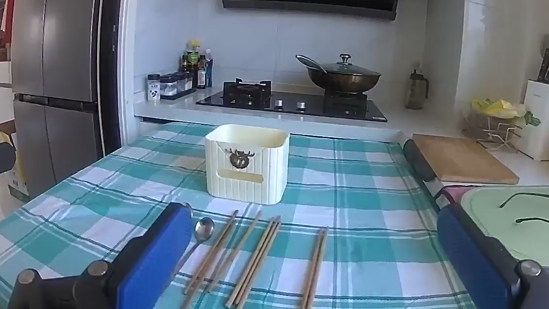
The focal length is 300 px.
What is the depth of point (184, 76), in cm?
128.7
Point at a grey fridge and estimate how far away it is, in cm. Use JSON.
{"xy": [71, 89], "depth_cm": 98.4}
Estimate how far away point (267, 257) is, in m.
0.421
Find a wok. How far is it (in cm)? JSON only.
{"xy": [341, 76], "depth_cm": 115.5}
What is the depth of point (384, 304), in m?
0.334
